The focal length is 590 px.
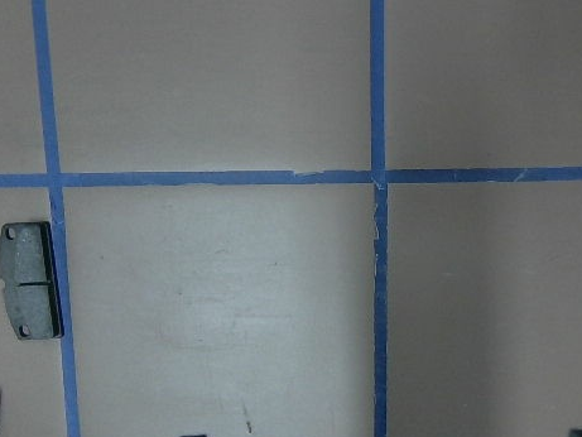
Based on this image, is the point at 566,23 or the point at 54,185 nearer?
the point at 566,23

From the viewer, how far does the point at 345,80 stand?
0.423 m

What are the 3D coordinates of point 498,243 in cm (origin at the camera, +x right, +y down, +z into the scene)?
(15.4, 1.8, 42.6)

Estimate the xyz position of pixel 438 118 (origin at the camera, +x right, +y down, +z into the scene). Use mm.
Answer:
(107, -73, 420)

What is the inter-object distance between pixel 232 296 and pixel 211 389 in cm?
7.7

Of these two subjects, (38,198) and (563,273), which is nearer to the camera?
(563,273)

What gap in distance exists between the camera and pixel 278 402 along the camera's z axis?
455mm

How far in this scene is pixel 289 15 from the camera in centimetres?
42.1

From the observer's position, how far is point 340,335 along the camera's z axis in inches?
17.51

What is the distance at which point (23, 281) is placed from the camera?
1.479 ft

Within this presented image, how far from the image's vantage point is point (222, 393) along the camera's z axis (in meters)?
0.458

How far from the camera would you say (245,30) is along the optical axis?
42.6 cm

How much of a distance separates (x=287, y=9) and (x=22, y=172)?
229 mm

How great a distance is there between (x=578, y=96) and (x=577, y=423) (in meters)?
0.250

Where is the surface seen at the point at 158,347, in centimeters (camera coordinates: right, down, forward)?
(-10.2, 10.0, 45.9)

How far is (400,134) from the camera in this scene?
16.68 inches

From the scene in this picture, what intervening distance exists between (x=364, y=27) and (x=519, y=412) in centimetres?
31.4

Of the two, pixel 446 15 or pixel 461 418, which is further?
pixel 461 418

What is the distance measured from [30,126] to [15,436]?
243 mm

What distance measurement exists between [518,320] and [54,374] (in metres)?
0.360

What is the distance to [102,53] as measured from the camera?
437 mm
